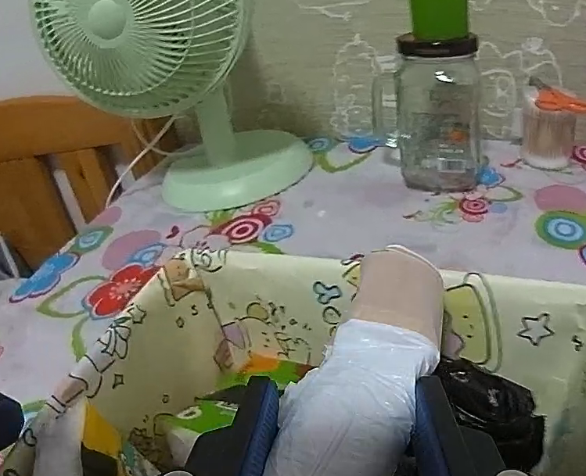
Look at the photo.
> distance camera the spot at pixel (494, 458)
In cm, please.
approx. 8.2 cm
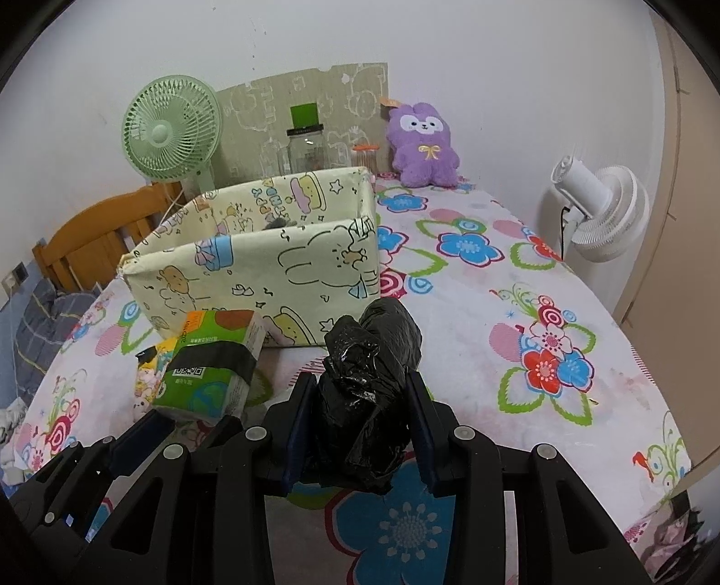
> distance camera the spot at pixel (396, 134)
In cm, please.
approx. 50.9 cm
